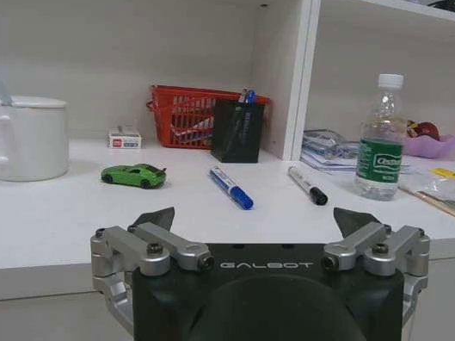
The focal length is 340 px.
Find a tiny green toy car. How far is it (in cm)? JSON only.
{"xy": [145, 176], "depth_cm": 42.1}
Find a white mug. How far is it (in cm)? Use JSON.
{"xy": [23, 139], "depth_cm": 39.6}
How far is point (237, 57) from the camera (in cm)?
84.7
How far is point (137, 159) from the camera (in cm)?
56.5
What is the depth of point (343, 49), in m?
0.934
